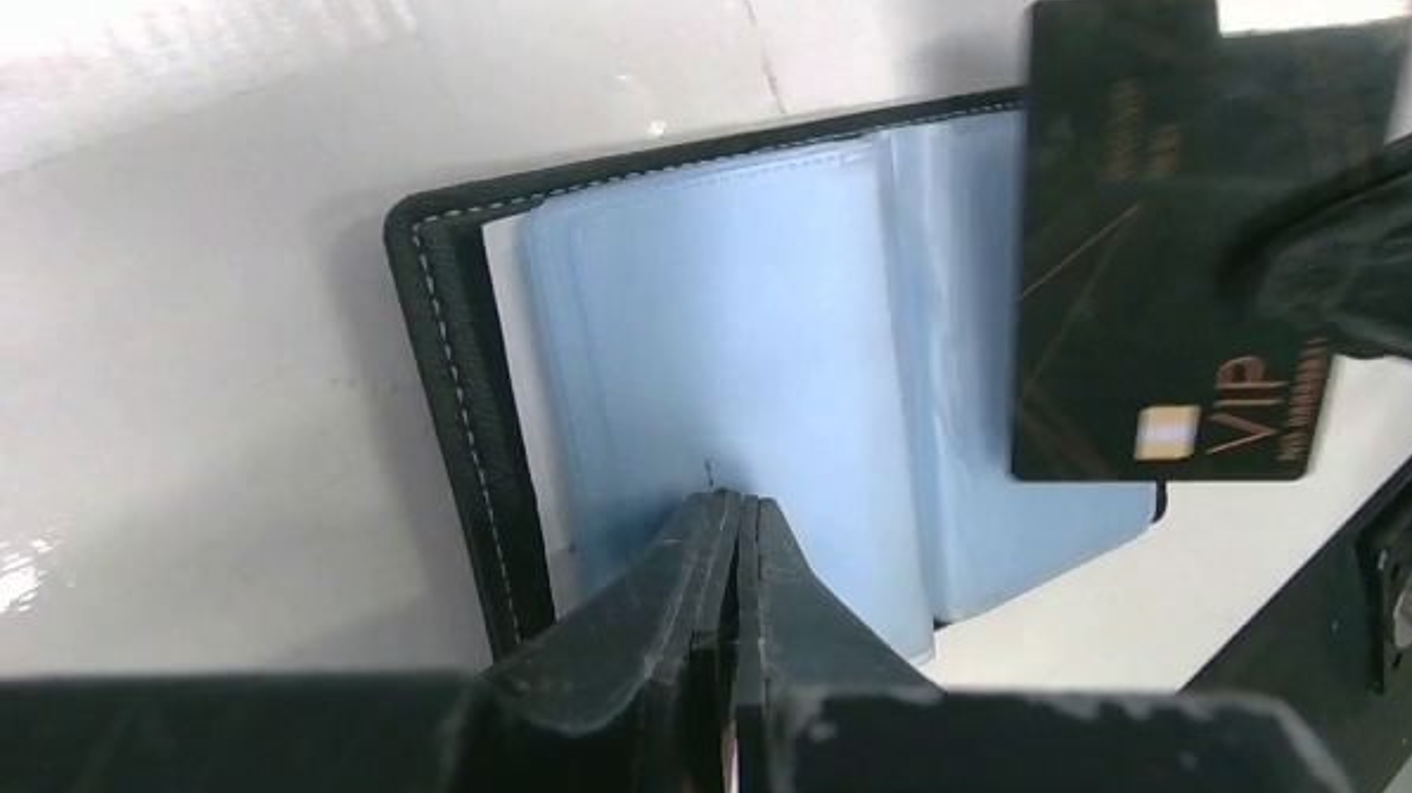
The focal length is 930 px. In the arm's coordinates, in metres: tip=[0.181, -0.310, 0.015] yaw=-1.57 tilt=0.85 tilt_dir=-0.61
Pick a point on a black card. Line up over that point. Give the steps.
Black card: at (1188, 102)
Going straight down, the gripper lands at: (711, 491)
Error right in the image ≈ 0.058 m
Error up in the image ≈ 0.063 m
Image right, in the arm's axes = (cos(yaw), sin(yaw)) = (cos(-1.57), sin(-1.57)) = (0.001, -1.000)
Image up, in the arm's axes = (-sin(yaw), cos(yaw)) = (1.000, 0.001)
Move = error right × image right + error up × image up = 0.058 × (0.001, -1.000) + 0.063 × (1.000, 0.001) = (0.063, -0.058) m
Goal = tip + move = (0.181, -0.310) + (0.063, -0.058) = (0.244, -0.368) m
Length of the move = √(0.063² + (-0.058)²) = 0.086 m
Lined up to begin with (within 0.02 m)? 0.086 ≥ 0.02, so no
